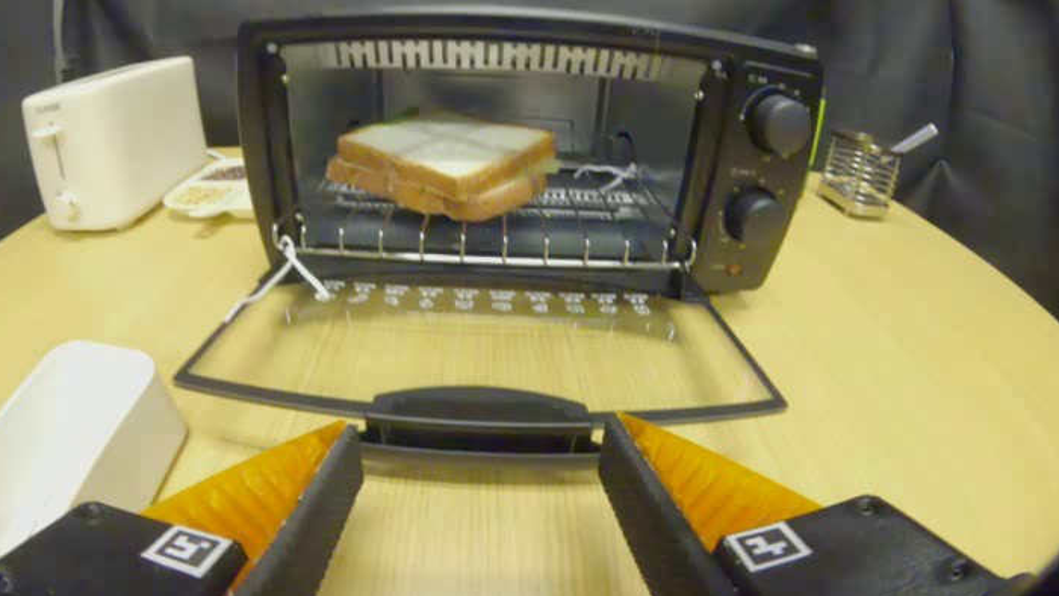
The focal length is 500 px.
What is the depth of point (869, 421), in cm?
18.1
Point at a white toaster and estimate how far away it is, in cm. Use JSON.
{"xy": [112, 141], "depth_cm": 34.7}
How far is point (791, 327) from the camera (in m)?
0.273
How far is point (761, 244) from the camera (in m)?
0.269
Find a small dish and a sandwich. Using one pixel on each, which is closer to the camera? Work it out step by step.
Small dish: pixel (211, 189), depth: about 44.7 cm
Sandwich: pixel (442, 164), depth: about 25.6 cm
Compare the depths: 25.6 < 44.7
Closer: sandwich
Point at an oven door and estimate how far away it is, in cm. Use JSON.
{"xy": [480, 350], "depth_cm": 25.4}
